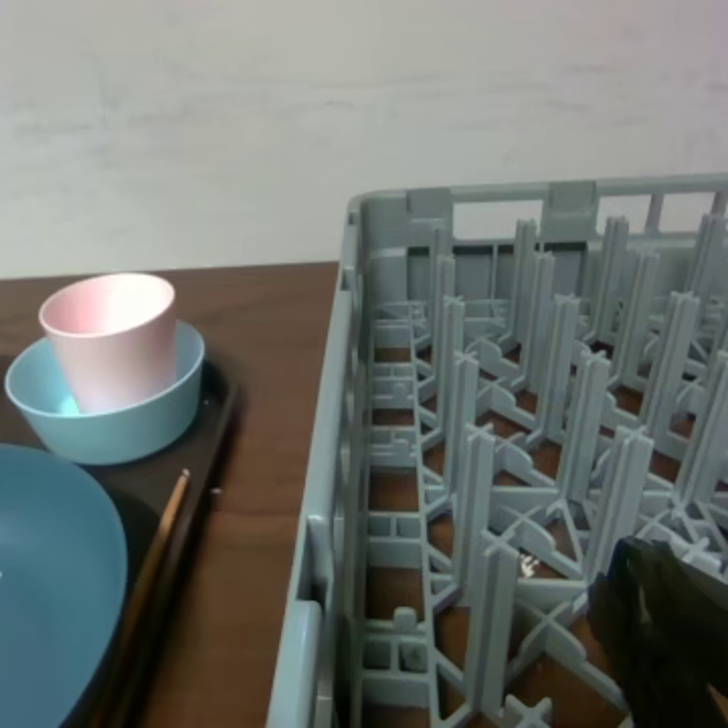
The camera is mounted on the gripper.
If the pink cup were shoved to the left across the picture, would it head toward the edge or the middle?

The edge

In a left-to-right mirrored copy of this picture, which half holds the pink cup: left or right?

Right

